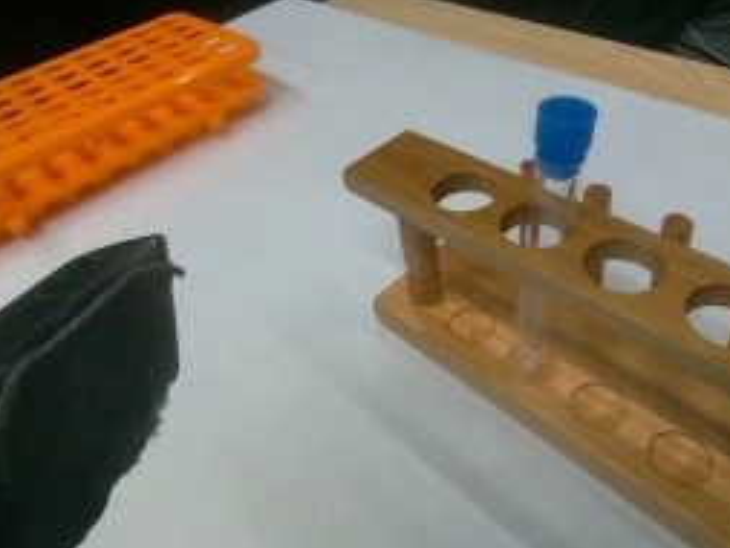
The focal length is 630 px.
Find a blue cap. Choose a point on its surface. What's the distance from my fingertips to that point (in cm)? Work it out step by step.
Where the fingertips would meet: pixel (464, 260), depth ~ 11.2 cm
Blue cap: pixel (566, 113), depth ~ 16.7 cm
Forward = object depth - fingertip depth = 16.7 - 11.2 = 5.5 cm
Right of the fingertips ~ 3.2 cm
Down from the fingertips ~ -3.6 cm
Straight-line distance = sqrt(forward**2 + right**2 + down**2) = sqrt(5.5**2 + 3.2**2 + (-3.6)**2) = 7.3 cm
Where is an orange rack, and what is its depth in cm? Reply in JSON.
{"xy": [12, 148], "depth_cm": 35.7}
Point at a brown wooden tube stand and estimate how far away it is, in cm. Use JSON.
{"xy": [665, 405], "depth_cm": 21.9}
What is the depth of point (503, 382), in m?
0.235
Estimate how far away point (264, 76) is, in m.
0.502
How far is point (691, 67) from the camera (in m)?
0.466
